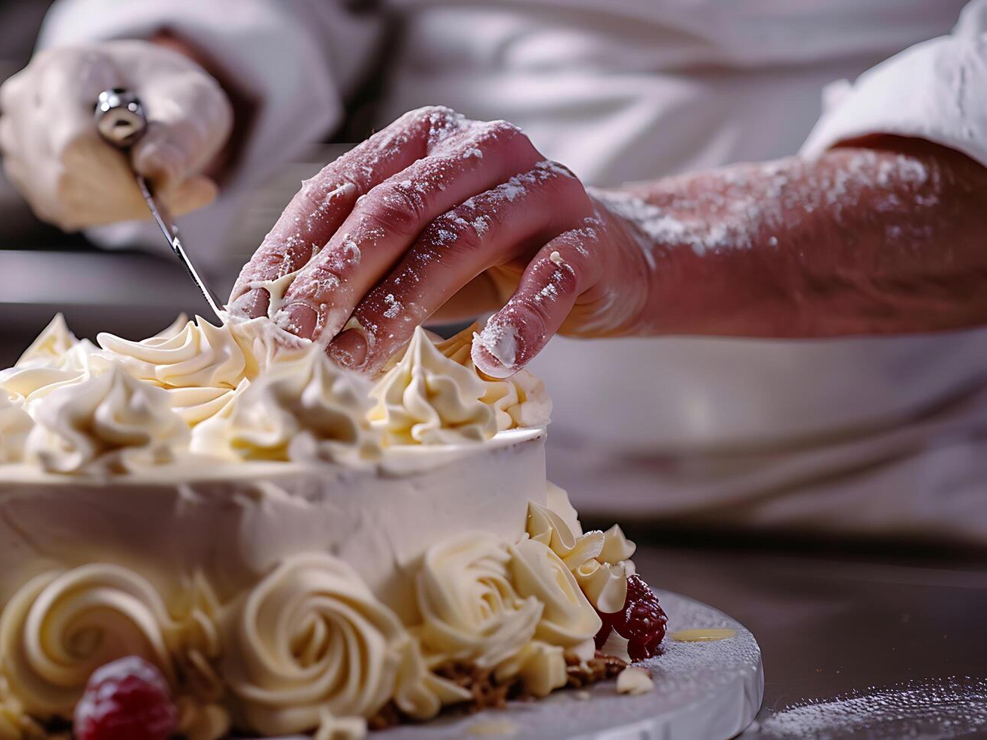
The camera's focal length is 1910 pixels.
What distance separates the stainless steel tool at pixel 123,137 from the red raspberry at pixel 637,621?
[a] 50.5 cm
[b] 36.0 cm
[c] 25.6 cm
c

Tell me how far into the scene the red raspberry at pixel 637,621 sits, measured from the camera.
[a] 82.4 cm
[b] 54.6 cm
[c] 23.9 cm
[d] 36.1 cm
b

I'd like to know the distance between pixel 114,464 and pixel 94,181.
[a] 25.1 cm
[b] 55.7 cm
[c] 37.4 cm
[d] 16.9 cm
a

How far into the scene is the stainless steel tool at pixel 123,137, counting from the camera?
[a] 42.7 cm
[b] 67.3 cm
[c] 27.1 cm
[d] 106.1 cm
b

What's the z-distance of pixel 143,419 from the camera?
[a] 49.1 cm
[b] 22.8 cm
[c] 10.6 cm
a

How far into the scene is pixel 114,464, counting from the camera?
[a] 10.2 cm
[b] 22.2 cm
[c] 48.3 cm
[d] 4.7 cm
c

